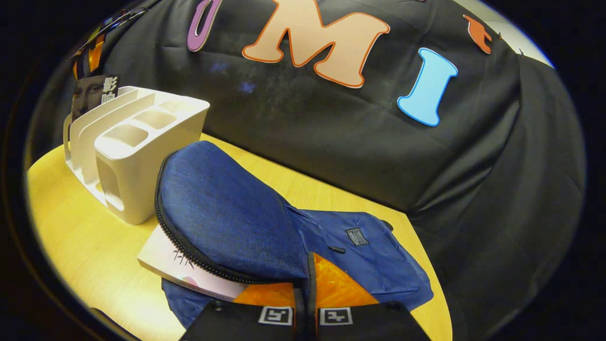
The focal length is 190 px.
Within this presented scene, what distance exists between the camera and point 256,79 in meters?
0.508

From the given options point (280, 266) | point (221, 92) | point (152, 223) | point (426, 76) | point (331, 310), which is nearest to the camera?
point (331, 310)

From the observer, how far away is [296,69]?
1.565 ft

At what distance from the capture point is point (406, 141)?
1.729 feet

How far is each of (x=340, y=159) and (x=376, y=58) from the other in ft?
1.259

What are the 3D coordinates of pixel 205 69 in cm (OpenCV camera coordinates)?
(-35.2, -41.4, 50.8)

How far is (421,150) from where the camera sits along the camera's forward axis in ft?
1.739

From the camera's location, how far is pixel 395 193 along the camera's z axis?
617 mm

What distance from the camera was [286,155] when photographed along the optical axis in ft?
2.007

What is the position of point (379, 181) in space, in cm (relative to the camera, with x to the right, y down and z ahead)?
(26.5, 4.0, 60.5)

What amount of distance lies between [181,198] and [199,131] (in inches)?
11.10

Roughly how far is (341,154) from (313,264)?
1.635 ft

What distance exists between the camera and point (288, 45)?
43.9cm

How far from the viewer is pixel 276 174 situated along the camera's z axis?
0.567 meters

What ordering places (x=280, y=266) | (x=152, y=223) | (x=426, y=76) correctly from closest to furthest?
(x=280, y=266) → (x=152, y=223) → (x=426, y=76)

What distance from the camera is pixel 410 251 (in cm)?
41.8

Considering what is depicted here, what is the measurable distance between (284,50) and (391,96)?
0.354 m

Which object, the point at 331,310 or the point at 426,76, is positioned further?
the point at 426,76

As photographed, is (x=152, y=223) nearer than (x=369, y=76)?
Yes

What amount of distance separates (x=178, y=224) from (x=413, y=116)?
0.618 metres

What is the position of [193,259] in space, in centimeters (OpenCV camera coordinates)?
(-5.8, 5.3, 7.6)

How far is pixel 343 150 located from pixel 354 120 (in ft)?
0.376
